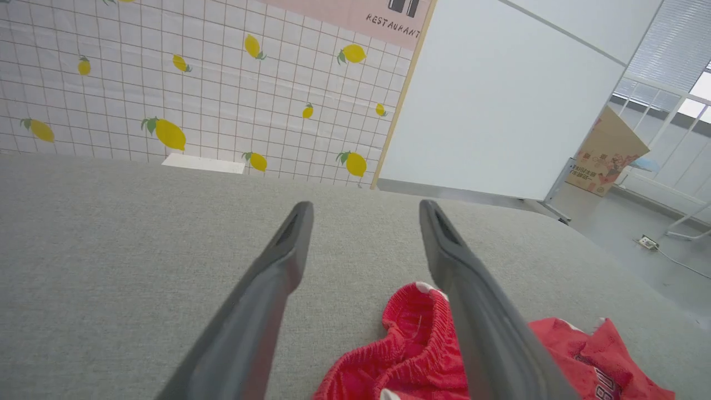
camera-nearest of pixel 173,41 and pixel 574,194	pixel 173,41
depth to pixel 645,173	264 centimeters
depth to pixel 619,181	278 centimeters
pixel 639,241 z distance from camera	169 centimeters
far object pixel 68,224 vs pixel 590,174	pixel 590,174
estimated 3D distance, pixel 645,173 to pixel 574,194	118 centimeters
